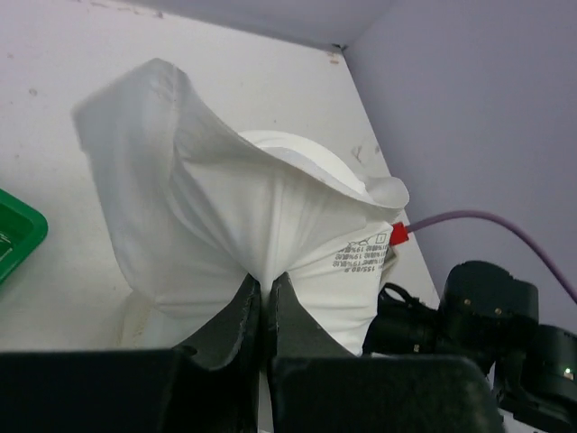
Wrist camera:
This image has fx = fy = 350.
**How far is the white fabric bra at (271, 207) from the spot at pixel (215, 342)?
A: 6.3 cm
B: 9.4 cm**
A

**how far between the spot at pixel (283, 300) and the spot at pixel (492, 59)
A: 134.9 cm
B: 458.6 cm
C: 248.8 cm
D: 73.2 cm**
D

**How far does the white fabric bra at (271, 207) lie from the point of view of this shot?
A: 24.5 cm
B: 7.1 cm
C: 13.2 cm**
C

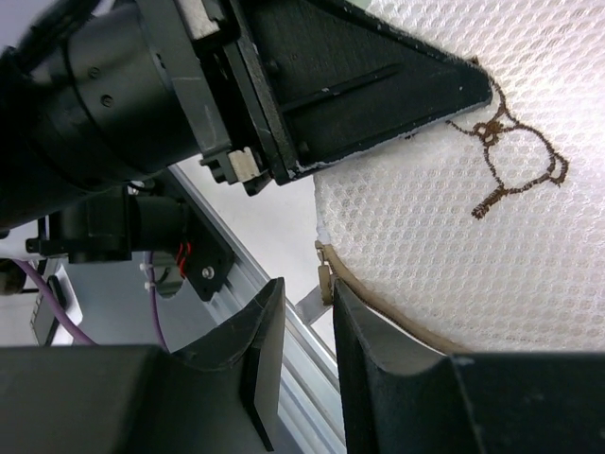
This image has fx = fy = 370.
**How far is the spot at pixel (253, 71) from the small dark bra drawing at (510, 161)?
A: 16.3 cm
B: 9.9 cm**
B

**how far between the spot at pixel (227, 307) and the spot at pixel (303, 332)
A: 5.8 cm
B: 10.5 cm
C: 18.9 cm**
B

**How far does the spot at pixel (135, 355) lie from the point of view of this shot?
A: 3.6 cm
B: 7.6 cm**
A

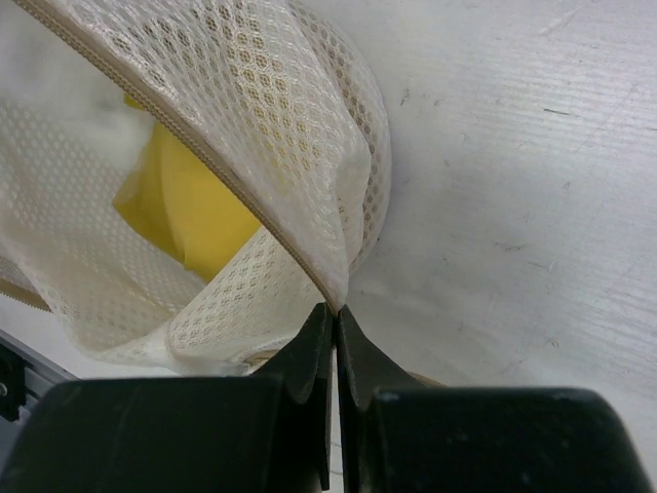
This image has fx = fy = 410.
**How far is the spot at pixel (78, 339) from the spot at pixel (140, 171)?
A: 3.0 cm
B: 9.1 cm
C: 5.3 cm
D: 15.8 cm**
B

**how far between the spot at pixel (490, 203) and the spot at pixel (431, 110)
A: 9.9 cm
B: 4.9 cm**
B

**How far does the spot at pixel (52, 399) lie from the point of view of this shot?
A: 5.8 cm
B: 2.0 cm
C: 3.4 cm**
C

